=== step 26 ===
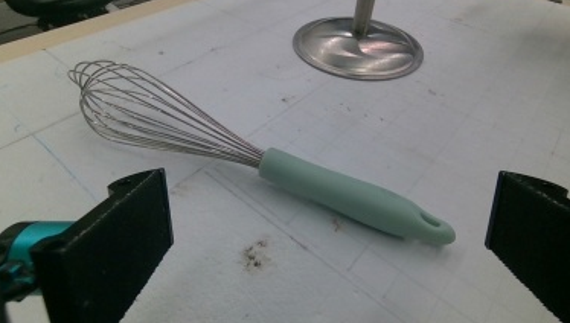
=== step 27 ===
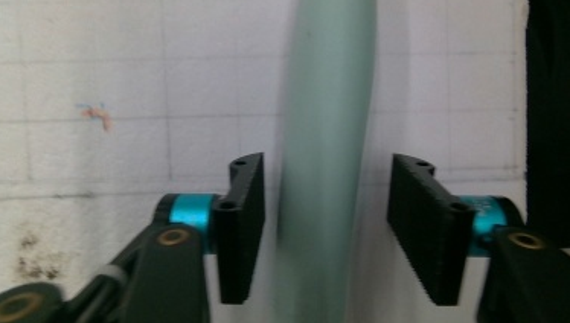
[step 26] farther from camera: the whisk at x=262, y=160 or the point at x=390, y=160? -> the point at x=390, y=160
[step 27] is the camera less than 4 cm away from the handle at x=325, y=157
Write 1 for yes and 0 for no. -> 0
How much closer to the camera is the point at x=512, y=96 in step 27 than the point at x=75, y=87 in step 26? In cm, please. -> 19.4 cm
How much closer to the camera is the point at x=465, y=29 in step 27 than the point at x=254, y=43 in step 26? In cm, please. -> 27.2 cm
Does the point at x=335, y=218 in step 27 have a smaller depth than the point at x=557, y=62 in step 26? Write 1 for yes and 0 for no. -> 1
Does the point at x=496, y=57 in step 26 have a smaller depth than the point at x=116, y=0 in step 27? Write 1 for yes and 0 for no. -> 0
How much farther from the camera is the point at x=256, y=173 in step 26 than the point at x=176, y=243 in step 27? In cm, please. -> 17.3 cm
